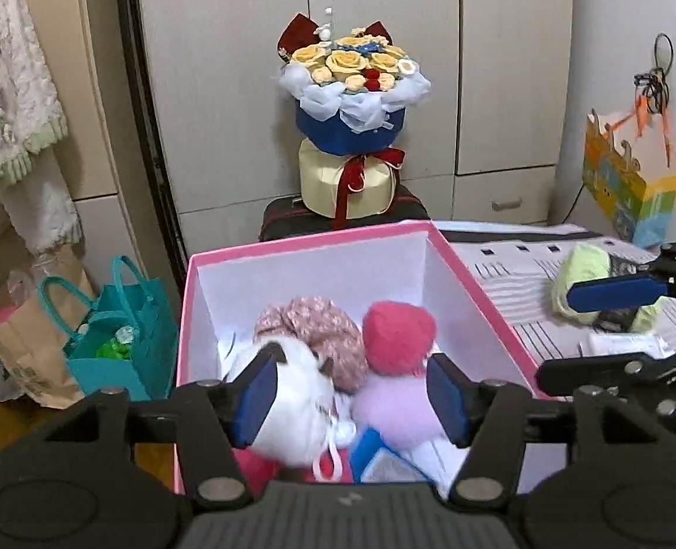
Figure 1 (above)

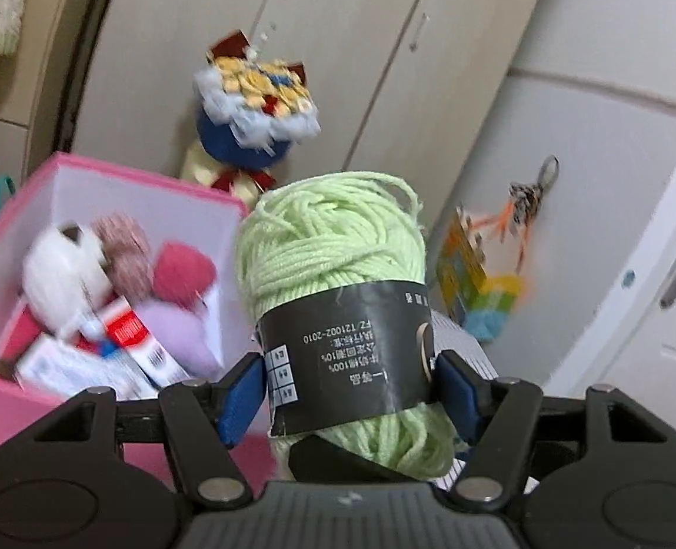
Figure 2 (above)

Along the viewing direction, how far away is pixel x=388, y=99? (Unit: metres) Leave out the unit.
1.077
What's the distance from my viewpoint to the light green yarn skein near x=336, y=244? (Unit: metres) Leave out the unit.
0.140
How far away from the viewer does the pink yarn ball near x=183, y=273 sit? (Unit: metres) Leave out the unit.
0.360
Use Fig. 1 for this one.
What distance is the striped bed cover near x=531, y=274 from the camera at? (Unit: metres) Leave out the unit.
0.491
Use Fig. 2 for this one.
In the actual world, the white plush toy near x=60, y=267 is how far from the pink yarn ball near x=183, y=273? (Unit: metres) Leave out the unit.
0.110
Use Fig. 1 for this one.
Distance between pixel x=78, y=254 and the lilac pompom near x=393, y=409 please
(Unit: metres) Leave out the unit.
1.109
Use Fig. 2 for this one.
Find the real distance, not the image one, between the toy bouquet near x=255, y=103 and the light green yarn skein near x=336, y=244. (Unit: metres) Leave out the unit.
0.692
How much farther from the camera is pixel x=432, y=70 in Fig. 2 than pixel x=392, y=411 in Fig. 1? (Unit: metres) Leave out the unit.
0.756
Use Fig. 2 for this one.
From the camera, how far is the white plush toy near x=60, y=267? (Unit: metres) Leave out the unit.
0.277
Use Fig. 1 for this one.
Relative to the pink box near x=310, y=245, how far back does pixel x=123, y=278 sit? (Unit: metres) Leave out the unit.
0.678
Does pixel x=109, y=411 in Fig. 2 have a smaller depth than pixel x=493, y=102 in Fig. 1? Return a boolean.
True
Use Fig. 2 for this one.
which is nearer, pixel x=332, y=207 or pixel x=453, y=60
pixel x=332, y=207
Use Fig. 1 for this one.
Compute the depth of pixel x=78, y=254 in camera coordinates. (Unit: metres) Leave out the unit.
1.086
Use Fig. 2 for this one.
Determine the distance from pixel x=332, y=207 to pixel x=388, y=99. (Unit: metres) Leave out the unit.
1.034
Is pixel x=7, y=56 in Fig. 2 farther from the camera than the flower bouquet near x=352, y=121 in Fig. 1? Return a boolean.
True
